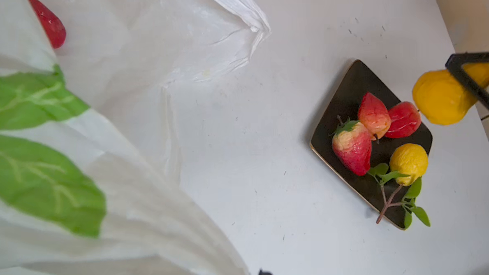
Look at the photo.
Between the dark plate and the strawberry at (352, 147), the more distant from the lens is the dark plate.
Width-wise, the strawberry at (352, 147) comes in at 0.054 meters.
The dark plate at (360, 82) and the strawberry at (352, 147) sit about 0.139 meters from each other.
